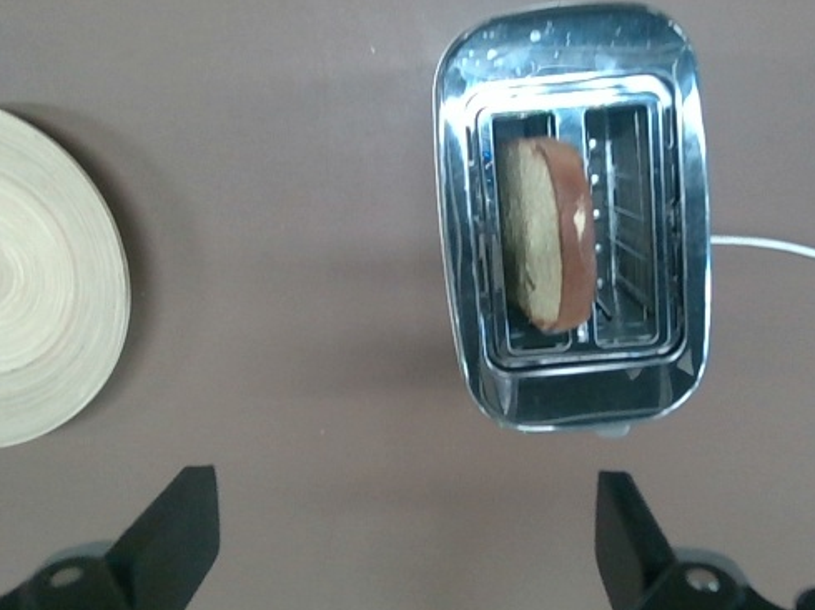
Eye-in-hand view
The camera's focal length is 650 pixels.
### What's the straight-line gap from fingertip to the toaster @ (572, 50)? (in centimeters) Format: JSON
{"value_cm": 26.4}

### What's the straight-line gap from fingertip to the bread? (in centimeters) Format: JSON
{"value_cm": 19.4}

